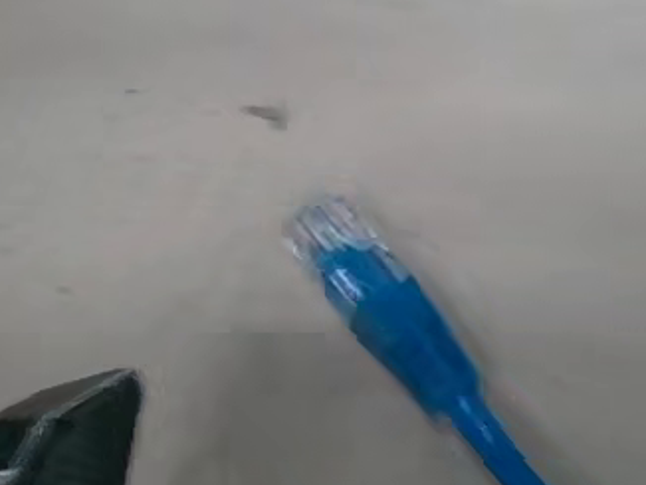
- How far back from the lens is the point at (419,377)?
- 11.6 centimeters
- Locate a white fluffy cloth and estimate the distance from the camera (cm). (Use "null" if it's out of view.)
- null
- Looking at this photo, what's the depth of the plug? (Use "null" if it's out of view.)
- 12.6 centimeters
